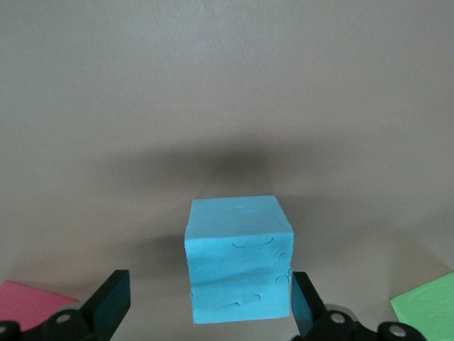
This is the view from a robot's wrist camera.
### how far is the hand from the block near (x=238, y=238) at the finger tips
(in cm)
The block near (x=238, y=238) is 3.6 centimeters away.

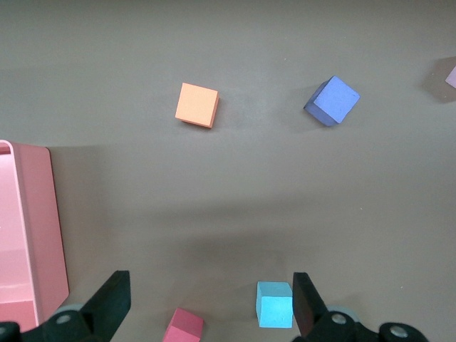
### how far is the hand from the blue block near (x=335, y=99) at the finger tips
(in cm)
The blue block near (x=335, y=99) is 39.2 centimeters away.

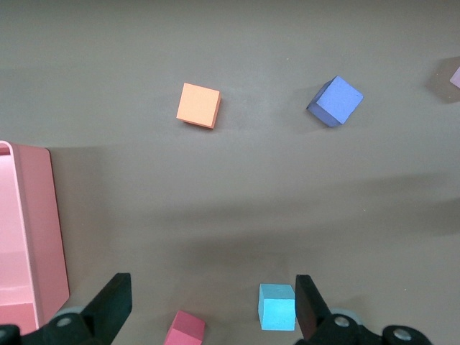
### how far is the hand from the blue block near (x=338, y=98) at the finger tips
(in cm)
The blue block near (x=338, y=98) is 39.2 centimeters away.

